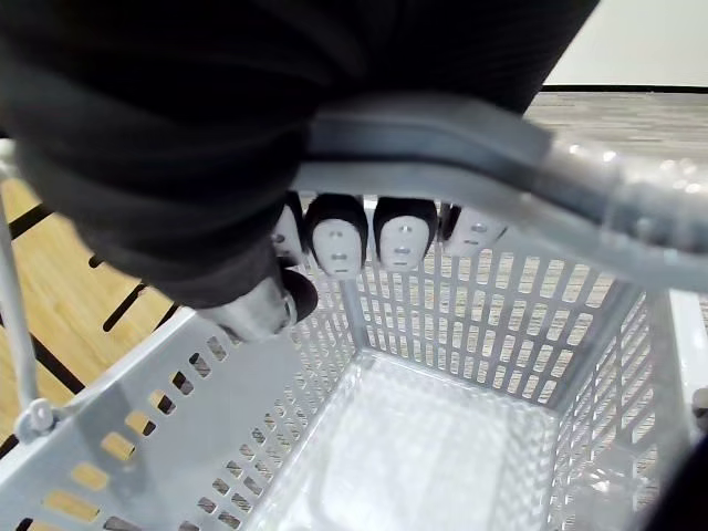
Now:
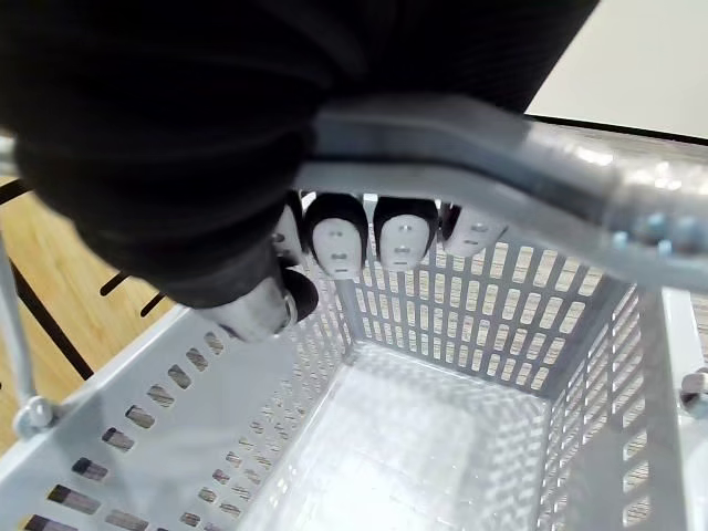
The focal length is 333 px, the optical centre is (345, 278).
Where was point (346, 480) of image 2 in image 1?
[397, 496]
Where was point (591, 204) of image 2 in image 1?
on the gripper
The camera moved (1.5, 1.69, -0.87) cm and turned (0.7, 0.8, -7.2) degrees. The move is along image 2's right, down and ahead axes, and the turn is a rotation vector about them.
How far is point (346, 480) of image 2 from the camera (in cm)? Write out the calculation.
Match in image 1: (397, 496)
Lens distortion: small
With the camera's turn undone = (397, 496) rotated by (-0.7, -0.8, 7.2) degrees = (365, 506)
Parallax in y = 506 - 480 = 26 px
Pixels from centre = 506 - 278 = 228 px
Depth = (focal length · move down - pixels from centre · move ahead) / parallax = (333 · 1.69 - 228 · (-0.87)) / 26 = (562.77 - (-198.36)) / 26 = 761.13 / 26 = 29.3 cm
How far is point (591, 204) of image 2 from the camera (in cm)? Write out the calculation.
Match in image 1: it moves with the camera, so can't triangulate
Depth by eye ≈ 5.2 cm
